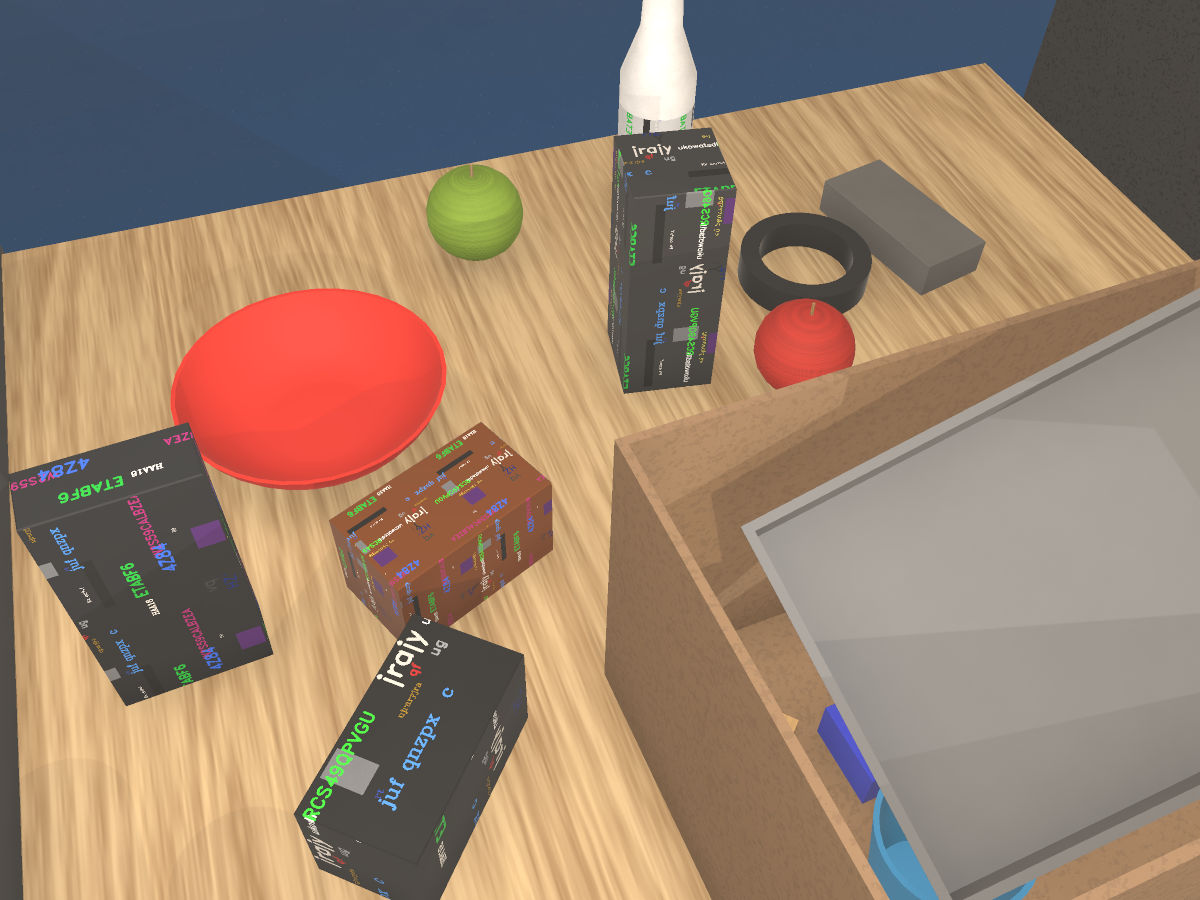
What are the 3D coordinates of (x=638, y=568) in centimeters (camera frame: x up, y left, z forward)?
(-5.8, -1.9, 55.7)

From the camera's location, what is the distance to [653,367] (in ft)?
2.739

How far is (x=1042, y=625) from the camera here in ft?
1.781

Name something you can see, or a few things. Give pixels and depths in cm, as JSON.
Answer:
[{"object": "box", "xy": [416, 762], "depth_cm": 58.0}]

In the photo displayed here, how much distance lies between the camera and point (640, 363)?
0.829 meters

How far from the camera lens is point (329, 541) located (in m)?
0.760

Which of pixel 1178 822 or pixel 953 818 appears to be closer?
pixel 953 818

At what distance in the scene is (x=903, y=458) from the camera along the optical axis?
0.562 meters

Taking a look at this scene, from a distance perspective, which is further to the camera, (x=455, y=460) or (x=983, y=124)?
(x=983, y=124)

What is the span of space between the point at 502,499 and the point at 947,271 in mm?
450

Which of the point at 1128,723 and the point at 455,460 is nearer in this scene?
the point at 1128,723

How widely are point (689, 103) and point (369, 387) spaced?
331 millimetres

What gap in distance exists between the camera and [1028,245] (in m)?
0.974

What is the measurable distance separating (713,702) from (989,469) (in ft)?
0.602

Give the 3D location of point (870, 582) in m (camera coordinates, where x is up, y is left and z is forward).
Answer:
(-0.065, -0.133, 0.561)

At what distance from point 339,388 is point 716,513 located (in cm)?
35.9

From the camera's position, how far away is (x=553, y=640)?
28.10 inches

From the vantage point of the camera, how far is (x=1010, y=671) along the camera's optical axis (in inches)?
21.32
